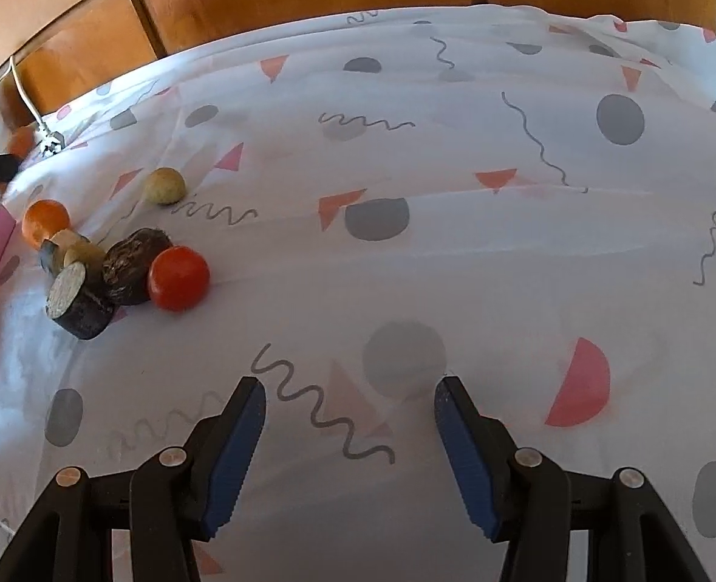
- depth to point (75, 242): 0.175 m.
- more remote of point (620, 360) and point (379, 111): Point (379, 111).
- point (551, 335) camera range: 0.128 m.
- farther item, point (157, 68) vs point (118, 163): Point (157, 68).
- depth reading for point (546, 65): 0.219 m.
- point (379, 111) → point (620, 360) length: 0.207 m.
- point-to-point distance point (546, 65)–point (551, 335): 0.219 m.
